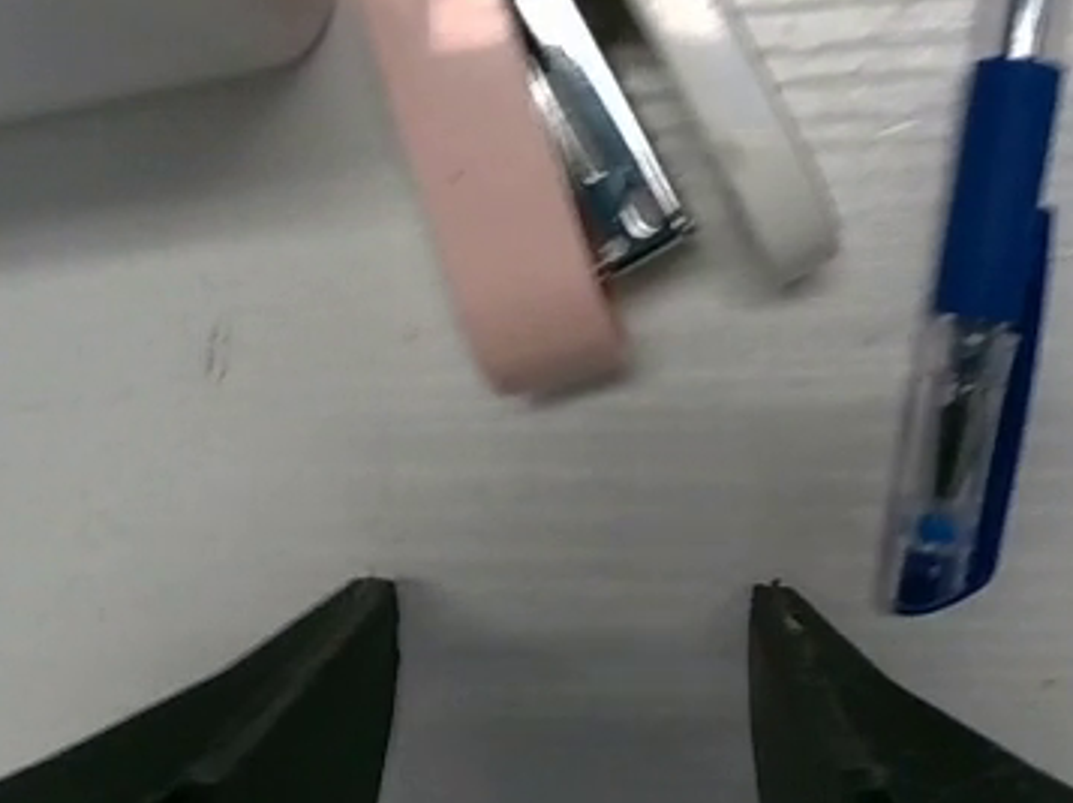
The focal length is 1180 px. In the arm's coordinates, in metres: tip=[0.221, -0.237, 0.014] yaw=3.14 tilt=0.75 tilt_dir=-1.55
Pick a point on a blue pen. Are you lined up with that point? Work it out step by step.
Blue pen: at (978, 338)
Spot straight below the gripper: (571, 600)
Offset right in the picture ~ 0.050 m
Offset up in the picture ~ 0.034 m
Picture right, in the arm's axes = (cos(yaw), sin(yaw)) = (cos(3.14), sin(3.14)) = (-1.000, 0.002)
Picture up, in the arm's axes = (-sin(yaw), cos(yaw)) = (-0.002, -1.000)
Move = offset right * picture right + offset up * picture up = 0.050 * (-1.000, 0.002) + 0.034 * (-0.002, -1.000) = (-0.050, -0.034) m
Target = tip + move = (0.221, -0.237) + (-0.050, -0.034) = (0.171, -0.271) m
Distance to move = sqrt((-0.050)**2 + (-0.034)**2) = 0.060 m
Lined up (within 0.02 m)? 0.060 >= 0.02, so no
